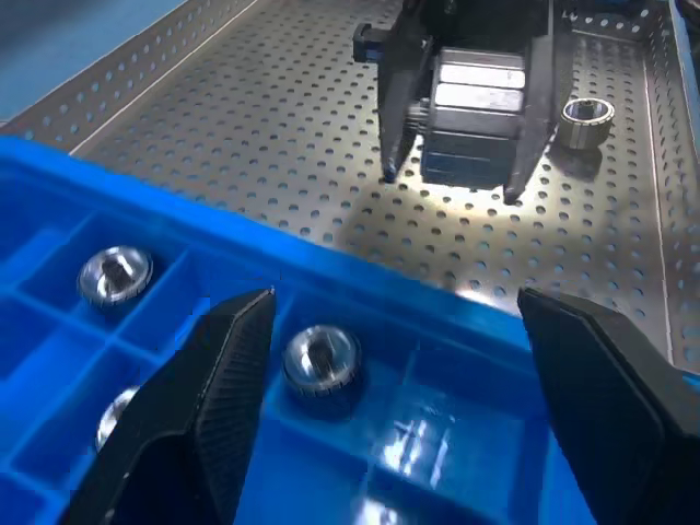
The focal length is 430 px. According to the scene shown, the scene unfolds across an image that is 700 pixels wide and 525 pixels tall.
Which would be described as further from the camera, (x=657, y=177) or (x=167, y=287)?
(x=657, y=177)

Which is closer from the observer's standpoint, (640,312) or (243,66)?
(640,312)

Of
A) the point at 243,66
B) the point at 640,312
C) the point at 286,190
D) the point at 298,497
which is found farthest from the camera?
the point at 243,66

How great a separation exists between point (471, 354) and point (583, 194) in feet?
0.61

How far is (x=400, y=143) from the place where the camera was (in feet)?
0.45

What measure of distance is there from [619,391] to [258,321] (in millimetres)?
67

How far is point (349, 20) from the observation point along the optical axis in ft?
1.45

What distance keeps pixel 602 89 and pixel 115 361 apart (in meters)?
0.42

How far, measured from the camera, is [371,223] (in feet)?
0.89

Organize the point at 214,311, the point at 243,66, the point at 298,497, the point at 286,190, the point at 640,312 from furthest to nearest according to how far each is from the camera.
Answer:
the point at 243,66, the point at 286,190, the point at 640,312, the point at 298,497, the point at 214,311

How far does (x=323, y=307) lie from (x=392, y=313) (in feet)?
0.10

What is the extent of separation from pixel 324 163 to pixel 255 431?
248 millimetres

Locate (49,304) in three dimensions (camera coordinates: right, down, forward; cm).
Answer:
(-14.4, 1.8, 20.0)

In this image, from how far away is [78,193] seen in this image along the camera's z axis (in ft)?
0.68

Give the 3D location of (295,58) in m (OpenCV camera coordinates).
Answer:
(-0.051, -0.196, 0.396)

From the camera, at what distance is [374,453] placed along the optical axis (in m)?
0.17

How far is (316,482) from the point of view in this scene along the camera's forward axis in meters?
0.17

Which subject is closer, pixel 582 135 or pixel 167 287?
pixel 167 287

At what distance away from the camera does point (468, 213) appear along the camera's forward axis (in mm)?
276

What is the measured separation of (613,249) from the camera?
261 mm

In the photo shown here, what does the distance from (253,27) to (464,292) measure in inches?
14.29

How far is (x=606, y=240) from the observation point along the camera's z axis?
0.26 m

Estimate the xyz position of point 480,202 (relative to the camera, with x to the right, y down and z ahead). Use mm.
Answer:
(86, -43, 282)
